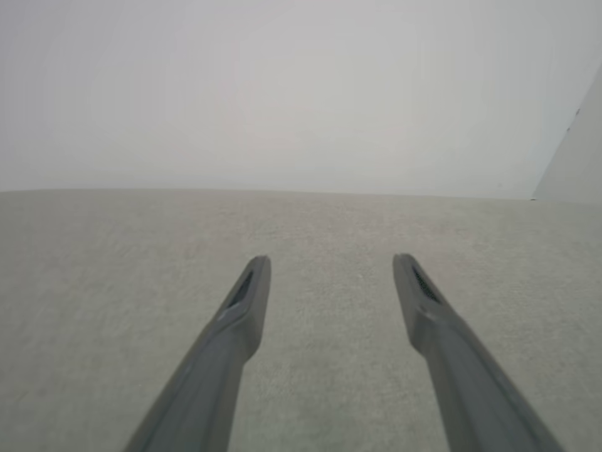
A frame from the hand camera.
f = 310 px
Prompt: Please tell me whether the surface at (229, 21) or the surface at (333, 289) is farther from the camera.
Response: The surface at (229, 21), it's more distant.

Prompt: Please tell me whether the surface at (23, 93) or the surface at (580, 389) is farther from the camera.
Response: The surface at (23, 93), it's more distant.

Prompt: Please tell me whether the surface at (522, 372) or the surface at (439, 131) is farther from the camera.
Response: The surface at (439, 131), it's more distant.

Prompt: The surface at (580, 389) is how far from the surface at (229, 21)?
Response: Best guess: 54.4cm.

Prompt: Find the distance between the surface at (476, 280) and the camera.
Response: The camera is 25.8cm from the surface at (476, 280).

